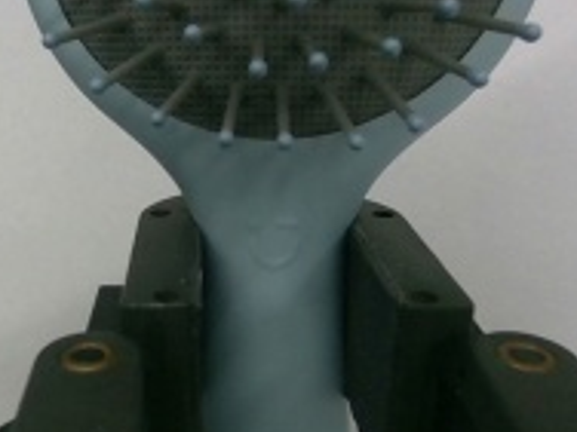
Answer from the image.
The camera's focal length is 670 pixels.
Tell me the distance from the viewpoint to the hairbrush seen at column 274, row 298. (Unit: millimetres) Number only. 91
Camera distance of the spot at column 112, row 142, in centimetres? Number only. 20.4
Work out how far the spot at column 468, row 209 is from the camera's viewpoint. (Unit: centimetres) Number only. 18.7
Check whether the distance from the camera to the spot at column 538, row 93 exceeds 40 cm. No
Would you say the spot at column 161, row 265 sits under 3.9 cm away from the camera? No
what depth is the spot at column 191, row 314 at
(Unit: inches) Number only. 2.9
